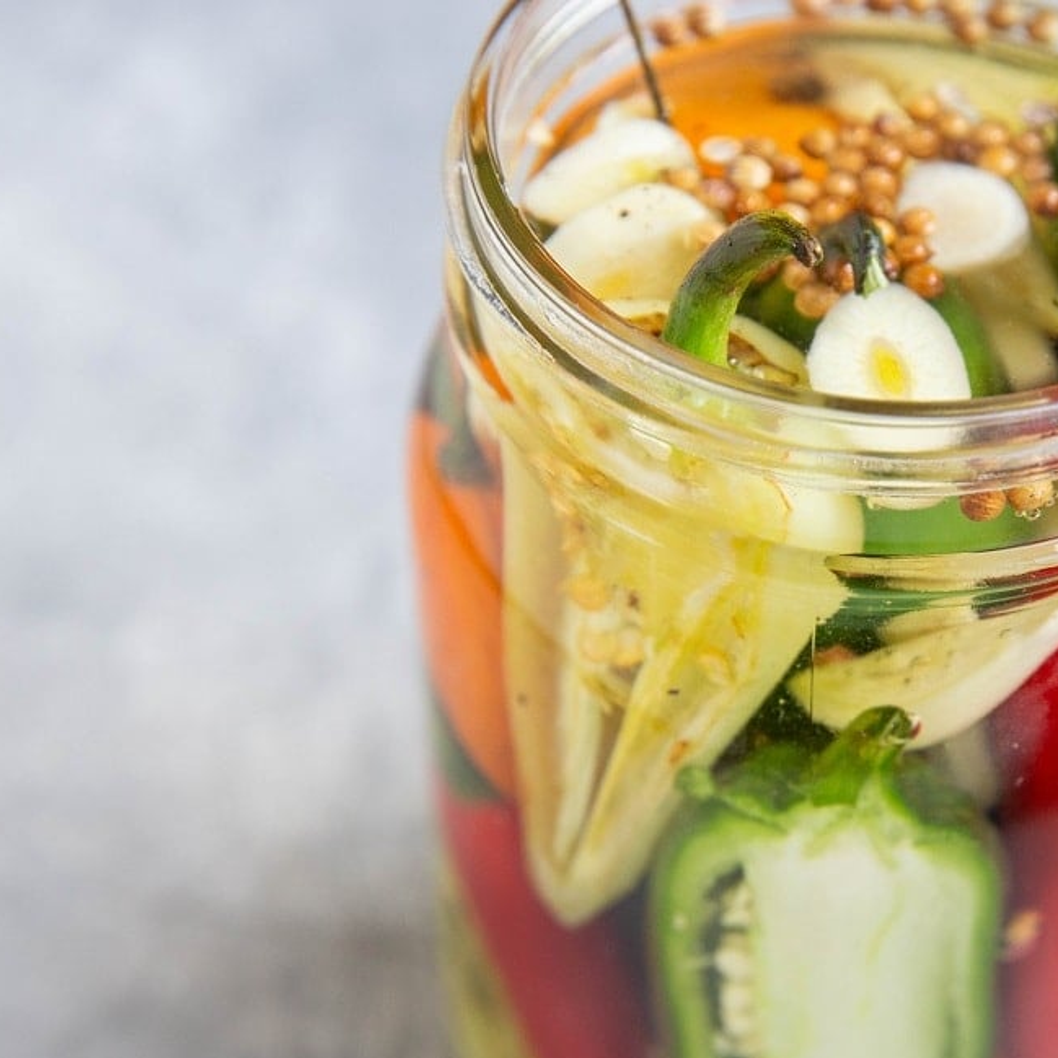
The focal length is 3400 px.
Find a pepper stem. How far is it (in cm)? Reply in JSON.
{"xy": [732, 281], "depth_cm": 29.7}
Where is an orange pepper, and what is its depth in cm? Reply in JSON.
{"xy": [460, 600], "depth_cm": 34.2}
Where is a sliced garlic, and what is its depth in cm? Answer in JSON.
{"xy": [603, 167], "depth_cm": 33.3}
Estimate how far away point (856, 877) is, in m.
0.324
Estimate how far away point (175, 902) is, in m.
0.435
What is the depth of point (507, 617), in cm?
33.3
